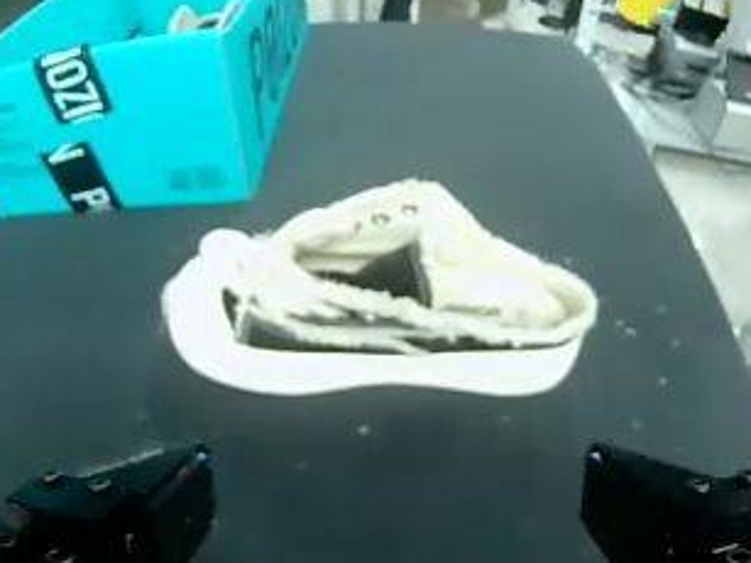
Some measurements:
The span of the shoe at column 309, row 321 from edge to edge is 11.0 centimeters.
The distance between the lens and the shoe at column 309, row 321 is 27.5 centimeters.
The z-distance from the camera to the teal shoebox at column 84, row 111 is 33.9 centimeters.
